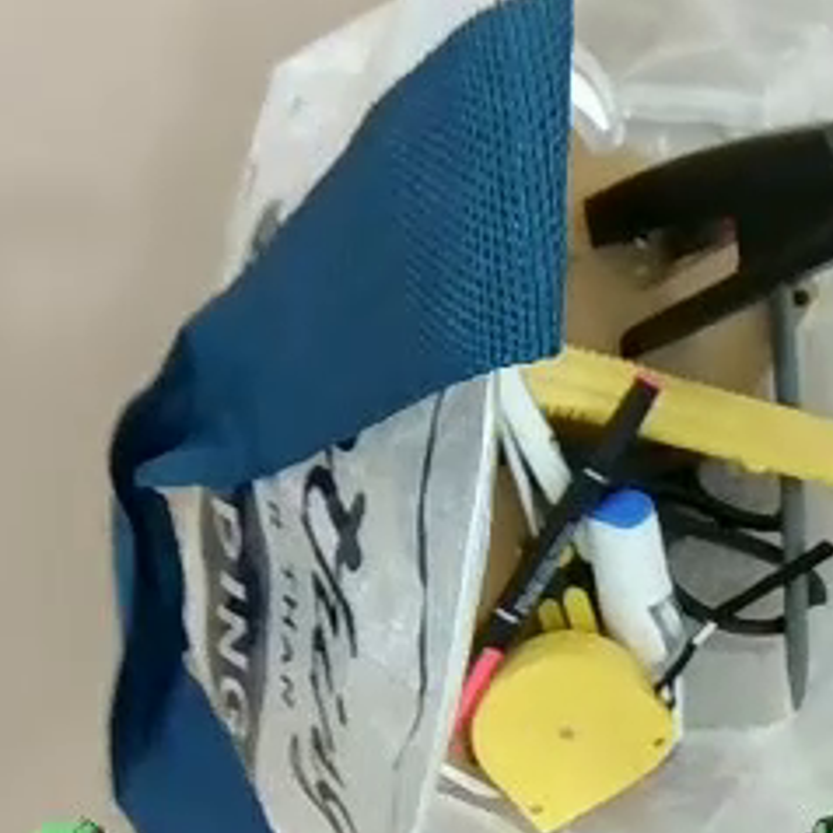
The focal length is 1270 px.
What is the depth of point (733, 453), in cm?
39.5
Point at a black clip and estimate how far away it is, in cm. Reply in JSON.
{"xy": [796, 194], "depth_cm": 31.7}
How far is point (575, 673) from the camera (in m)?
0.39
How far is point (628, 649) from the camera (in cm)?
39.7
